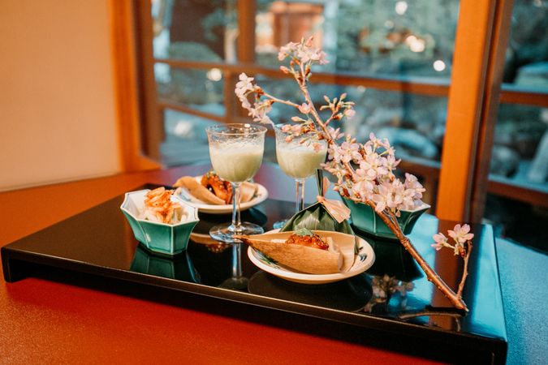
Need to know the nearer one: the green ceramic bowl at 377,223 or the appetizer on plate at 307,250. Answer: The appetizer on plate
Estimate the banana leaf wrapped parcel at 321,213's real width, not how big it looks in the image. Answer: 7 centimetres
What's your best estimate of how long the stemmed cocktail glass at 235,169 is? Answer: 14 centimetres
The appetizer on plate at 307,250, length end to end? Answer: 12 centimetres
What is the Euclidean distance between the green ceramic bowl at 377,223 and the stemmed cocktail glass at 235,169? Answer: 17 centimetres
